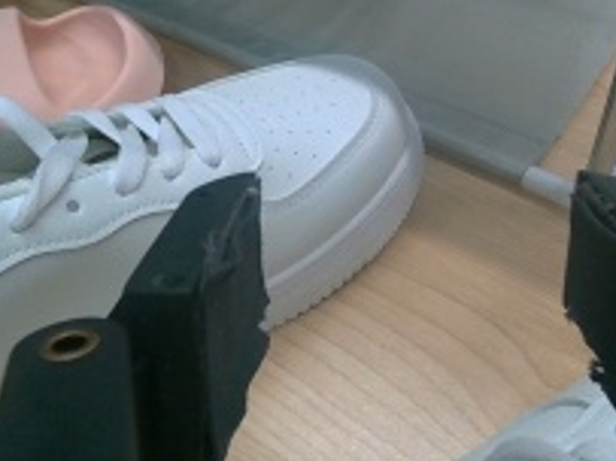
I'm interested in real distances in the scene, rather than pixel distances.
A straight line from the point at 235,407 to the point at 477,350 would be 0.173 m long.
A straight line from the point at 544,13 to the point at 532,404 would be 0.232 m long.
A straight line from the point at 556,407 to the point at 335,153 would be 0.117 m long.
